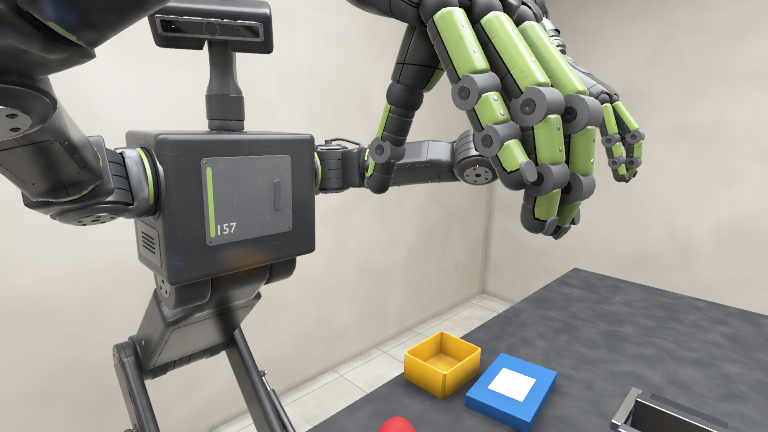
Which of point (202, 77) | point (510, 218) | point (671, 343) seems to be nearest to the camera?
point (671, 343)

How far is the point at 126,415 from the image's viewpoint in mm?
1364

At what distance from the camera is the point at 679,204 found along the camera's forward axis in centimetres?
210.7

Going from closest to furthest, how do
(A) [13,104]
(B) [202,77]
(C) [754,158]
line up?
(A) [13,104]
(B) [202,77]
(C) [754,158]

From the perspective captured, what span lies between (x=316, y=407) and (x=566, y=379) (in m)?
1.36

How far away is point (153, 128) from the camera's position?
1.27 metres

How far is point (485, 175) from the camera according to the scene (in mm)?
767

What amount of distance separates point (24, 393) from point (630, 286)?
1673 millimetres

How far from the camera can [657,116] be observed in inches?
83.50

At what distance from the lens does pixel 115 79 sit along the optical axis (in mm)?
1183

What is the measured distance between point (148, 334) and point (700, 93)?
2.47 metres

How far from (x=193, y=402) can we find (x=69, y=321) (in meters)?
0.55

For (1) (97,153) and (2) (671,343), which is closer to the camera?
(1) (97,153)

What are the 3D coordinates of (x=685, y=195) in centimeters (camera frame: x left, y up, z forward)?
(-152.7, 10.4, 208.4)

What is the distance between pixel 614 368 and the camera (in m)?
0.68

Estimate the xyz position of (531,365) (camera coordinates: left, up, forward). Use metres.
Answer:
(-0.233, -0.236, 0.650)

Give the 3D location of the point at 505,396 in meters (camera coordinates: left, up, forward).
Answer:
(-0.169, -0.251, 0.573)

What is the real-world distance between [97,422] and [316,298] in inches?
34.37

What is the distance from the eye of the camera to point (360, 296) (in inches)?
81.94

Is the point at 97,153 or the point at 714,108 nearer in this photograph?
the point at 97,153

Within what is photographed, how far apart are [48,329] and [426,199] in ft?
5.65

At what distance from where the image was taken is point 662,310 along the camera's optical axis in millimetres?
913

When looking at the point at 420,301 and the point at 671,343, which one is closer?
the point at 671,343
